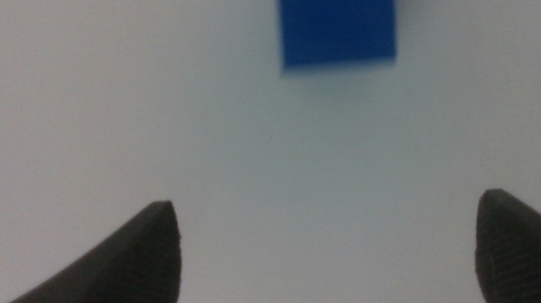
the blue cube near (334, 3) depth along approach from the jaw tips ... 10.0 cm
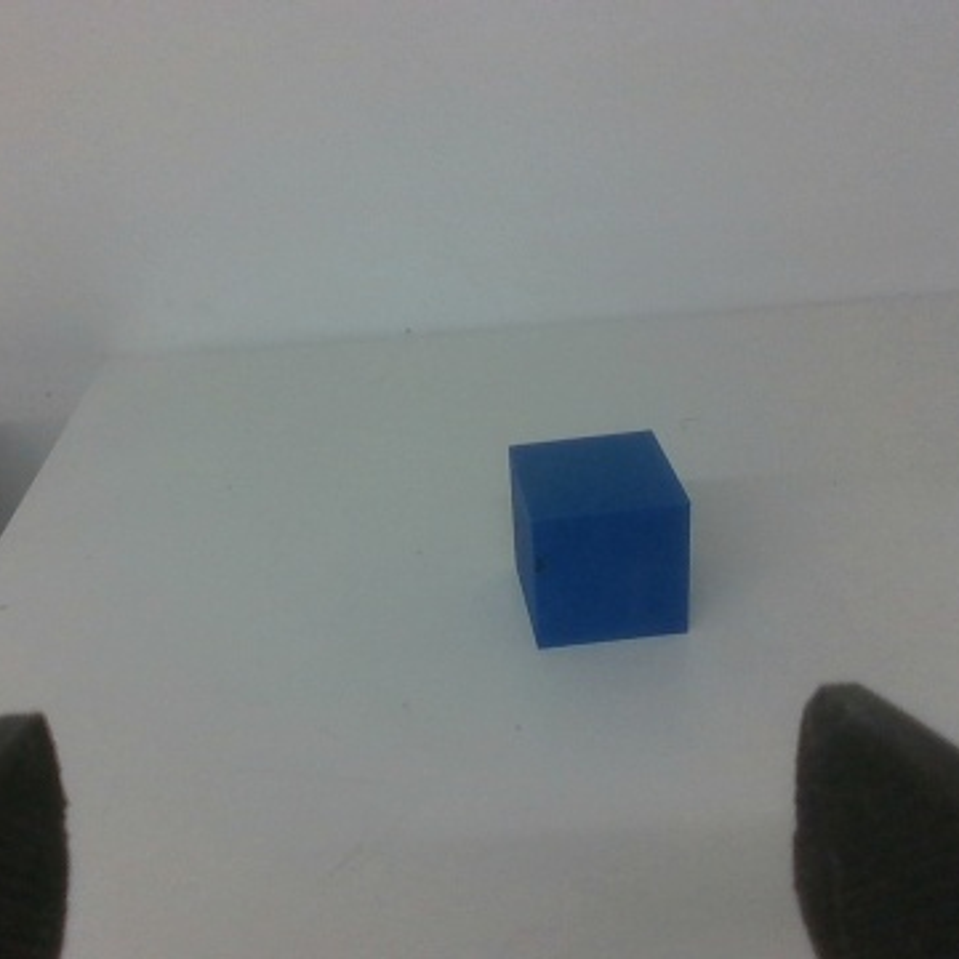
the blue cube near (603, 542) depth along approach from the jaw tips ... 24.3 cm
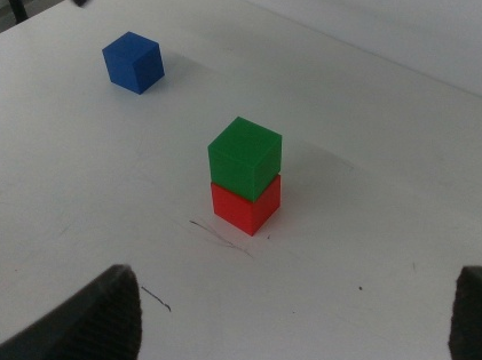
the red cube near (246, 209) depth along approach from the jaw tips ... 35.8 cm
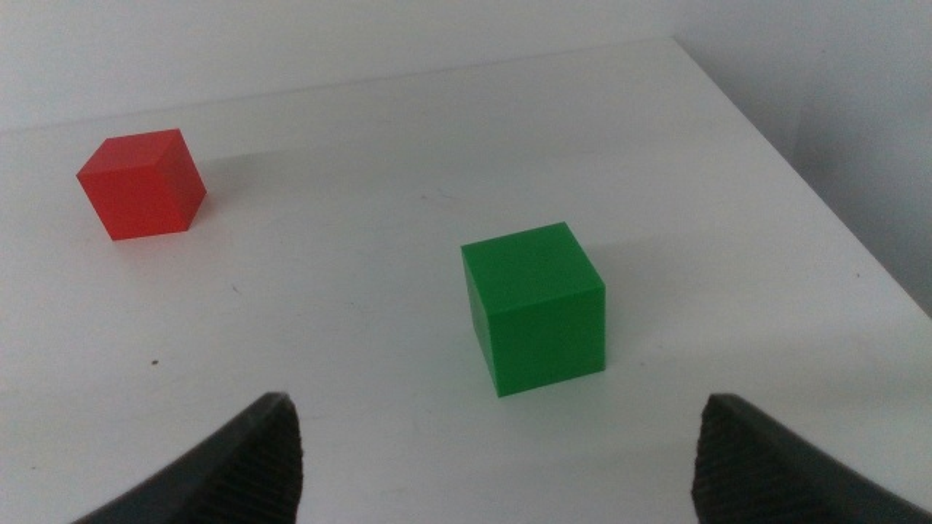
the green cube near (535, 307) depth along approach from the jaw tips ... 14.3 cm
